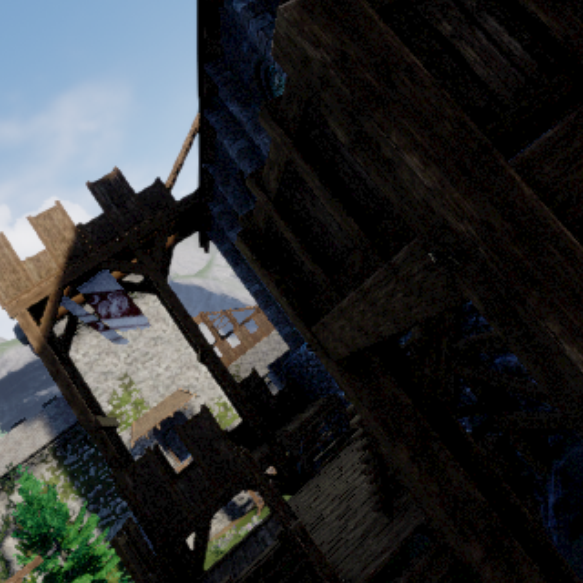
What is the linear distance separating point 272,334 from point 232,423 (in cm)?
813

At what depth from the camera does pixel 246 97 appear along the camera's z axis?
11.8m

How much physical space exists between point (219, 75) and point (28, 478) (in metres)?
29.0

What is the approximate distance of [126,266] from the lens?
19.0m

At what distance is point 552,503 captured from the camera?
290 inches

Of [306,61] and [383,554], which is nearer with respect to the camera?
[306,61]

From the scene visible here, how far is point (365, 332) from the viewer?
380cm

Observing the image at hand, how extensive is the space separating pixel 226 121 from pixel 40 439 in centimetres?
4540

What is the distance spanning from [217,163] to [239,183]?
944 mm

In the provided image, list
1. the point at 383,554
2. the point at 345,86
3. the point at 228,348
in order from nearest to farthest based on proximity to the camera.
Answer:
the point at 345,86
the point at 383,554
the point at 228,348

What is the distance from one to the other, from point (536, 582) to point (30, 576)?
2102 inches

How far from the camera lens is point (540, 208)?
2.10 m

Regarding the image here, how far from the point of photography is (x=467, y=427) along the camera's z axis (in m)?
10.4

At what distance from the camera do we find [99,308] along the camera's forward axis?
19.3m

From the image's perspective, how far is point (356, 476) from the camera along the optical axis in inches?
537

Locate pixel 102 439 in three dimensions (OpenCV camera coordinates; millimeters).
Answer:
(-5352, 4008, 17993)

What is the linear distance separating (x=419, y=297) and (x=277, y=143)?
1.23 m

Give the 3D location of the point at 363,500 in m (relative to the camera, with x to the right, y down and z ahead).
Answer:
(1.36, 3.73, 11.75)

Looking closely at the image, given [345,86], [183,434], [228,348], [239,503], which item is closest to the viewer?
[345,86]

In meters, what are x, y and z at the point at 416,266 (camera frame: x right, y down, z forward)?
(0.56, -0.13, 2.61)

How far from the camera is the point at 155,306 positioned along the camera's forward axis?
52.7 m

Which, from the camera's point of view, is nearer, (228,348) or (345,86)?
(345,86)
